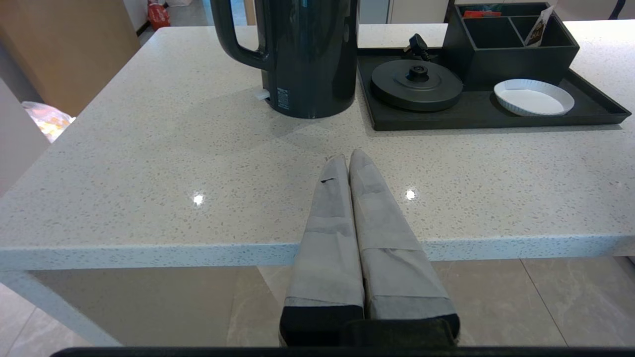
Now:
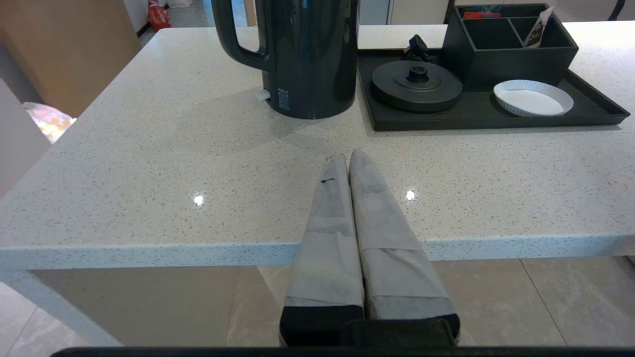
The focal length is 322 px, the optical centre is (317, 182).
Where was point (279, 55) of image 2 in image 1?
[278, 54]
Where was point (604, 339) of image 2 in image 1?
[604, 338]
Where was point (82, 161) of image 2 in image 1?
[81, 161]
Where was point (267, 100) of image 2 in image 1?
[266, 99]
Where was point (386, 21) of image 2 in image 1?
[386, 20]
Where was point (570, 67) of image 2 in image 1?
[571, 66]
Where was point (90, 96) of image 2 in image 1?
[89, 95]
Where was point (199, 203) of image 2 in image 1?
[198, 203]
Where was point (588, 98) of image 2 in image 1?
[589, 98]
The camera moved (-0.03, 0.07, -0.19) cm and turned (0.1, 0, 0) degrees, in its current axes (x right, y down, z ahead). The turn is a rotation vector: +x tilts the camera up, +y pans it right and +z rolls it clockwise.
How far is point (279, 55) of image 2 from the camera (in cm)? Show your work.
Match in image 1: (278, 54)
Lens distortion: small
Without the rotation = (278, 54) rotated by (-0.1, 0, 0) degrees = (278, 55)
Disparity in x = 278 - 279 = -1 px, too small to triangulate
Estimated depth ≈ 36.8 cm
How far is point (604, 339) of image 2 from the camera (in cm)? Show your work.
Match in image 1: (604, 338)
Lens distortion: small
Without the rotation = (604, 338) rotated by (-0.1, 0, 0) degrees = (604, 339)
Disparity in x = 604 - 604 = 0 px, too small to triangulate
Estimated depth ≈ 103.8 cm
